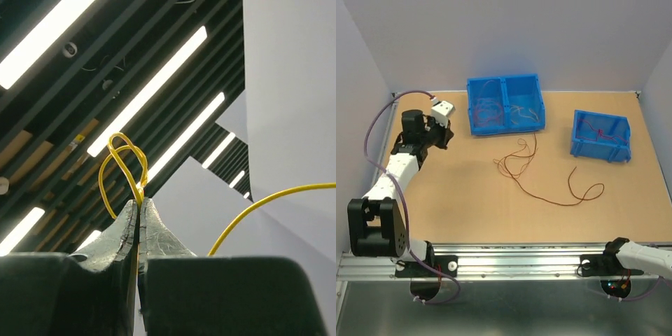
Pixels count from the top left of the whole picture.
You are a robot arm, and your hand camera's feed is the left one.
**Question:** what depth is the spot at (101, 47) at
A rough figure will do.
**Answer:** 1.2 m.

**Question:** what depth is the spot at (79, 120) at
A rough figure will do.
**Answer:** 1.2 m.

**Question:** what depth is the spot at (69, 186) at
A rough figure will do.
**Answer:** 1.4 m.

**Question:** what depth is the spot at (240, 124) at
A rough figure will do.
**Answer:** 0.8 m.

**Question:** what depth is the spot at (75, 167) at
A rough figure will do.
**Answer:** 1.4 m.

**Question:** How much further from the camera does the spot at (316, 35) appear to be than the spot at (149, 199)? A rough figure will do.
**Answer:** 0.1 m.

